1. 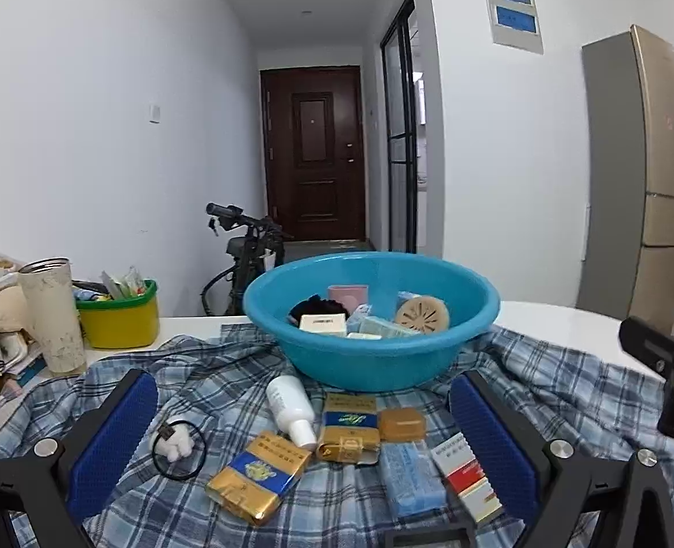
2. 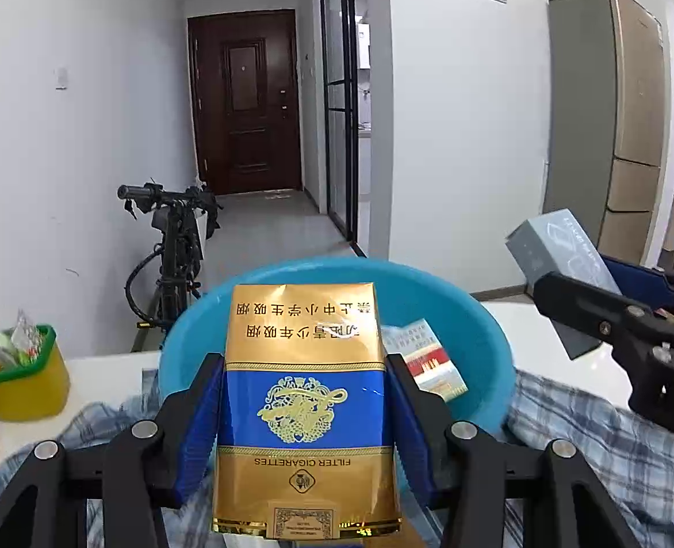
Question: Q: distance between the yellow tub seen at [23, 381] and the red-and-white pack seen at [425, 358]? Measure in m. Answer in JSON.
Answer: {"value_m": 0.444}

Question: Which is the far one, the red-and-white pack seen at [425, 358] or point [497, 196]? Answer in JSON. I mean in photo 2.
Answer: {"value": "point [497, 196]"}

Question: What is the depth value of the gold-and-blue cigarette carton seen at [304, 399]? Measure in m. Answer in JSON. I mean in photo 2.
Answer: {"value_m": 0.100}

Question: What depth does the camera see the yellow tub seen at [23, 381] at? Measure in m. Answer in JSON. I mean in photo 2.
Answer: {"value_m": 0.266}

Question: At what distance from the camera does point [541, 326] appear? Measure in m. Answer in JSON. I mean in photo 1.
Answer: {"value_m": 0.545}

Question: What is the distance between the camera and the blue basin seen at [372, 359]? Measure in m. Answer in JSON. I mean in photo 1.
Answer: {"value_m": 0.352}

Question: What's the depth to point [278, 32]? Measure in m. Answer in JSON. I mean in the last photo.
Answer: {"value_m": 3.186}

